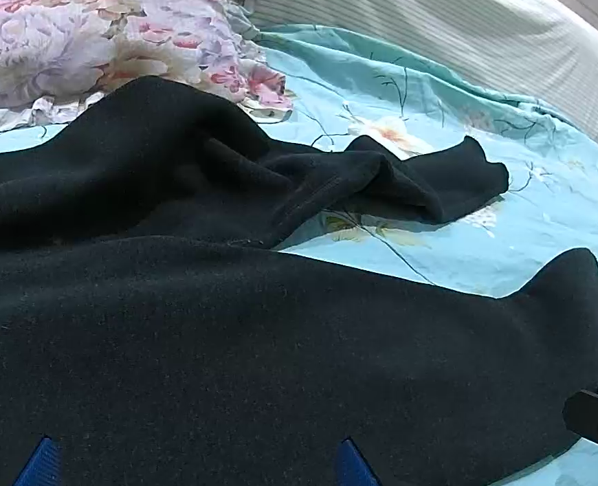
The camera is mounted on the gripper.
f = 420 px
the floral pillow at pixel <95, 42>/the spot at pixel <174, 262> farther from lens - the floral pillow at pixel <95, 42>
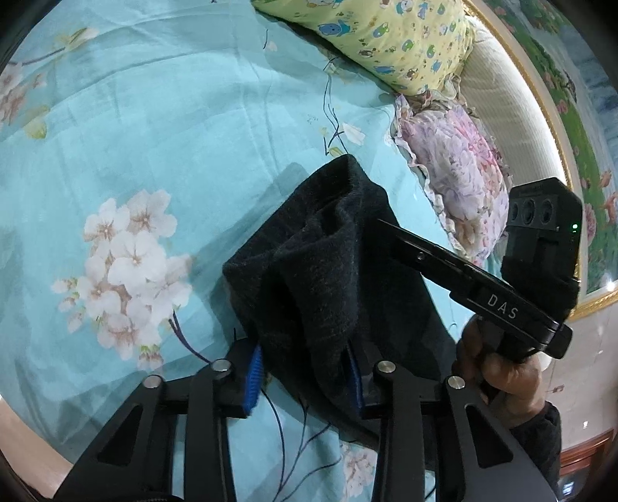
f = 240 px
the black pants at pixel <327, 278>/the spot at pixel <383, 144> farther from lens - the spot at pixel <383, 144>
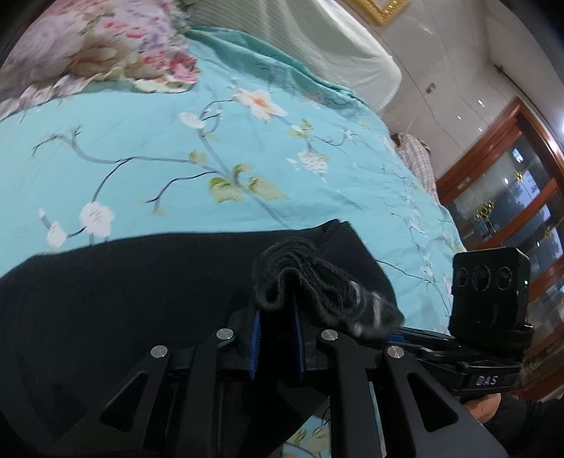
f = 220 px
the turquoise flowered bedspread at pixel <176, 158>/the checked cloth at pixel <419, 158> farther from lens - the checked cloth
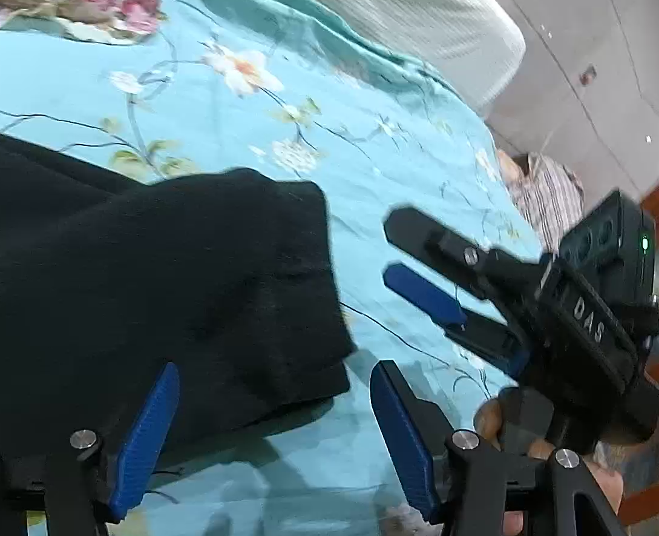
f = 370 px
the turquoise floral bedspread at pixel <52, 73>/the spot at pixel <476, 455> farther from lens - the turquoise floral bedspread at pixel <52, 73>
